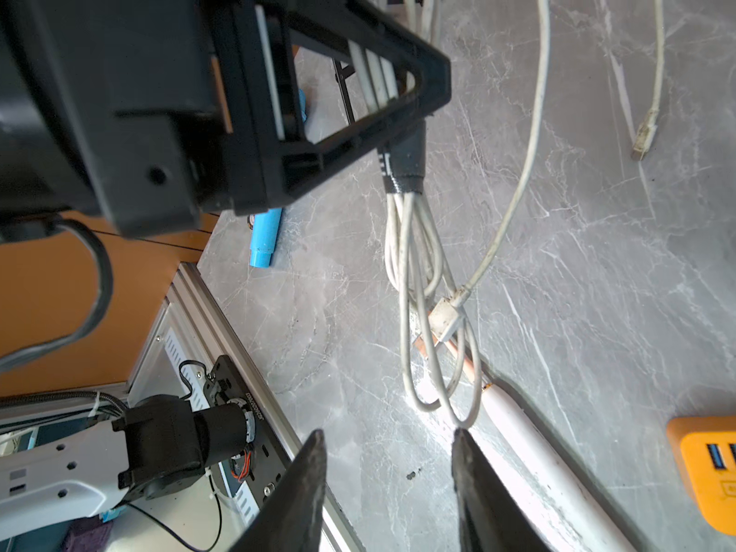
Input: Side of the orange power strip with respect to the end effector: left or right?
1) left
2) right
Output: 2
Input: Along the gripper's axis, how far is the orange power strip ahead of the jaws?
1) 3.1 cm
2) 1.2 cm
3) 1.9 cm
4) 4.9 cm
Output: 4
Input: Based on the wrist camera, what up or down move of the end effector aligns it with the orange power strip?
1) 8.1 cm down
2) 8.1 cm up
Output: 1
